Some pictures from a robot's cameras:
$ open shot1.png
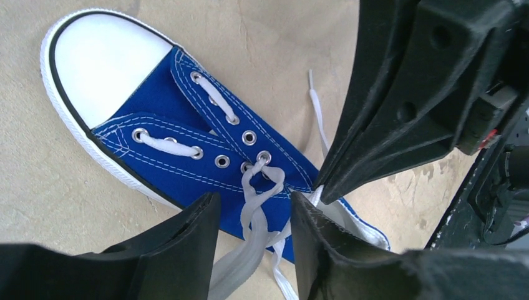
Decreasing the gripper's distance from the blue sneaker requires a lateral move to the left.
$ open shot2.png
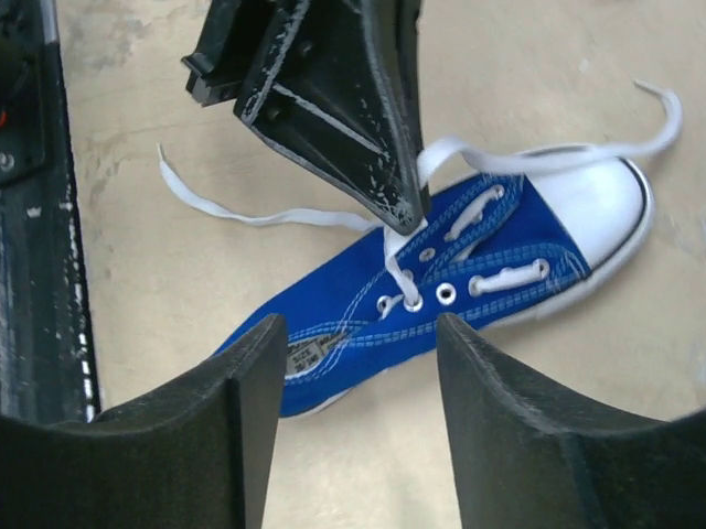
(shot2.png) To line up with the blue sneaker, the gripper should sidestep right.
